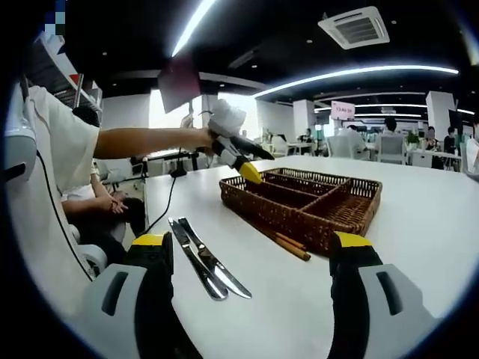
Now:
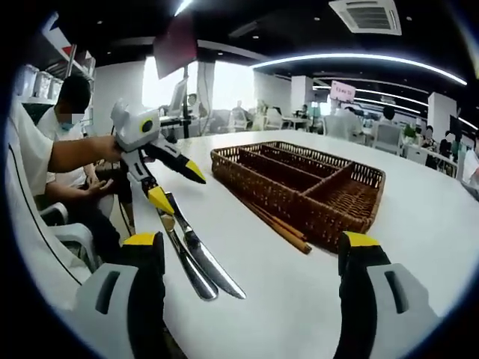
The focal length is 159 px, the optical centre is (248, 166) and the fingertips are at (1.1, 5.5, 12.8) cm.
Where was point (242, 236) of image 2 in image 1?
[249, 250]
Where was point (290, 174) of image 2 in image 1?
[294, 197]
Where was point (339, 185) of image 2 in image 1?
[339, 201]
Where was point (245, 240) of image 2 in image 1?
[252, 253]
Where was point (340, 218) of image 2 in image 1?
[333, 226]
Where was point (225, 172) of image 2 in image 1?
[233, 199]
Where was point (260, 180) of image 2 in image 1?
[263, 203]
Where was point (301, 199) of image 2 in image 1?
[299, 214]
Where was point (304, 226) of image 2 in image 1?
[304, 239]
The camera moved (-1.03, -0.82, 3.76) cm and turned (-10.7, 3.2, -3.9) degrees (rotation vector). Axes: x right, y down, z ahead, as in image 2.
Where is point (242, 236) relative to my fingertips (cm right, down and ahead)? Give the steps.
In image 1: (249, 250)
Lens distortion: too large to triangulate
Depth ~ 18.5 cm
Right of the camera ~ -0.8 cm
Down from the camera ~ 8.9 cm
Offset = (right, down, depth) - fingertips = (-0.8, 8.9, 18.5) - (1.1, 5.5, 12.8) = (-1.9, 3.4, 5.7) cm
Between the fingers? no
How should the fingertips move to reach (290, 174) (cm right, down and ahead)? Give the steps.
In image 1: (294, 197)
Lens distortion: small
Without the rotation = (294, 197) rotated by (10.7, -3.2, 3.9) degrees = (283, 169)
Parallax in x = 283 - 290 = -7 px, too small to triangulate
Depth ~ 29.9 cm
Right of the camera ~ 8.0 cm
Down from the camera ~ 1.7 cm
Offset = (right, down, depth) - fingertips = (8.0, 1.7, 29.9) - (1.1, 5.5, 12.8) = (6.9, -3.8, 17.1) cm
Between the fingers? no
